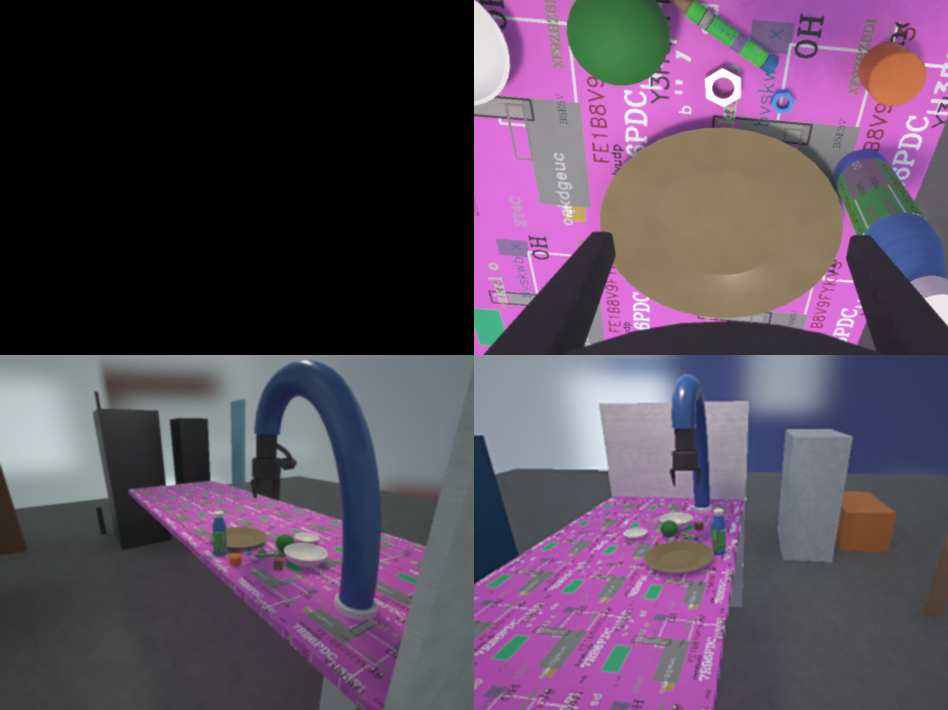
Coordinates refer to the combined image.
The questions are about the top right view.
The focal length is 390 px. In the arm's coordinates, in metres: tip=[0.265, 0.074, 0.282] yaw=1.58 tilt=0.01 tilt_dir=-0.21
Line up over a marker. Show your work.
Marker: pixel (722, 31)
Spot straight below the gripper: (733, 63)
Offset right in the picture ≈ -0.008 m
Offset up in the picture ≈ 0.025 m
Picture right, in the arm's axes = (cos(yaw), sin(yaw)) = (cos(1.58), sin(1.58)) = (-0.009, 1.000)
Picture up, in the arm's axes = (-sin(yaw), cos(yaw)) = (-1.000, -0.009)
Move = offset right * picture right + offset up * picture up = -0.008 * (-0.009, 1.000) + 0.025 * (-1.000, -0.009) = (-0.025, -0.008) m
Goal = tip + move = (0.265, 0.074) + (-0.025, -0.008) = (0.240, 0.066) m
Length of the move = sqrt((-0.025)^2 + (-0.008)^2) = 0.026 m
Lined up already (within 0.02 m)? 0.026 >= 0.02, so no
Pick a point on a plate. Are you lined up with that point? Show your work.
Plate: pixel (722, 222)
Spot straight below the gripper: (733, 63)
Offset right in the picture ≈ -0.008 m
Offset up in the picture ≈ -0.147 m
Picture right, in the arm's axes = (cos(yaw), sin(yaw)) = (cos(1.58), sin(1.58)) = (-0.009, 1.000)
Picture up, in the arm's axes = (-sin(yaw), cos(yaw)) = (-1.000, -0.009)
Move = offset right * picture right + offset up * picture up = -0.008 * (-0.009, 1.000) + (-0.147) * (-1.000, -0.009) = (0.147, -0.007) m
Goal = tip + move = (0.265, 0.074) + (0.147, -0.007) = (0.412, 0.067) m
Length of the move = sqrt(0.147^2 + (-0.007)^2) = 0.147 m
Lined up (within 0.02 m)? 0.147 >= 0.02, so no
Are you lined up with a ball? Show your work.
Ball: pixel (618, 33)
Spot straight below the gripper: (733, 63)
Offset right in the picture ≈ -0.066 m
Offset up in the picture ≈ 0.034 m
Picture right, in the arm's axes = (cos(yaw), sin(yaw)) = (cos(1.58), sin(1.58)) = (-0.009, 1.000)
Picture up, in the arm's axes = (-sin(yaw), cos(yaw)) = (-1.000, -0.009)
Move = offset right * picture right + offset up * picture up = -0.066 * (-0.009, 1.000) + 0.034 * (-1.000, -0.009) = (-0.033, -0.066) m
Goal = tip + move = (0.265, 0.074) + (-0.033, -0.066) = (0.232, 0.008) m
Length of the move = sqrt((-0.033)^2 + (-0.066)^2) = 0.074 m
Lined up (within 0.02 m)? 0.074 >= 0.02, so no
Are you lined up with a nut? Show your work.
Nut: pixel (719, 95)
Spot straight below the gripper: (733, 63)
Offset right in the picture ≈ -0.010 m
Offset up in the picture ≈ -0.023 m
Picture right, in the arm's axes = (cos(yaw), sin(yaw)) = (cos(1.58), sin(1.58)) = (-0.009, 1.000)
Picture up, in the arm's axes = (-sin(yaw), cos(yaw)) = (-1.000, -0.009)
Move = offset right * picture right + offset up * picture up = -0.010 * (-0.009, 1.000) + (-0.023) * (-1.000, -0.009) = (0.023, -0.010) m
Goal = tip + move = (0.265, 0.074) + (0.023, -0.010) = (0.288, 0.064) m
Length of the move = sqrt(0.023^2 + (-0.010)^2) = 0.025 m
Lined up (within 0.02 m)? 0.025 >= 0.02, so no
